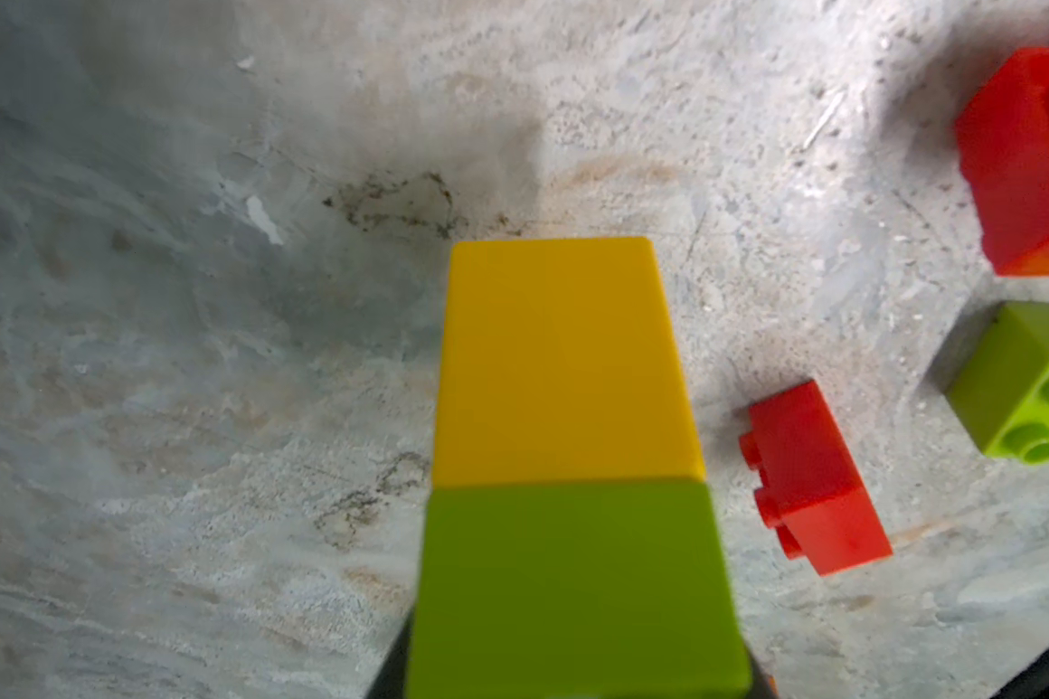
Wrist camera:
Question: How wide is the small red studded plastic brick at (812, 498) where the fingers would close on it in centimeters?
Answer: 2.4

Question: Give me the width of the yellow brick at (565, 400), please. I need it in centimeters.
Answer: 3.0

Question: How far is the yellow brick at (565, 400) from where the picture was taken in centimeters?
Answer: 7.4

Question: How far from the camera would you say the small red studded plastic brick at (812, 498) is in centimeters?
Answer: 14.0

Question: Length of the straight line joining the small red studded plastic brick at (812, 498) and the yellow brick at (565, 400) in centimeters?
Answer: 9.4

